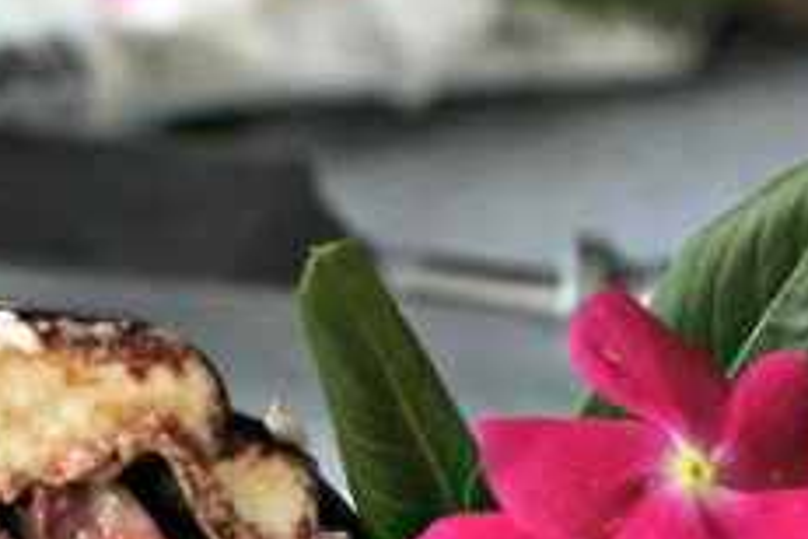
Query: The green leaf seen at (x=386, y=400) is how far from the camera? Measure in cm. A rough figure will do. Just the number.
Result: 52
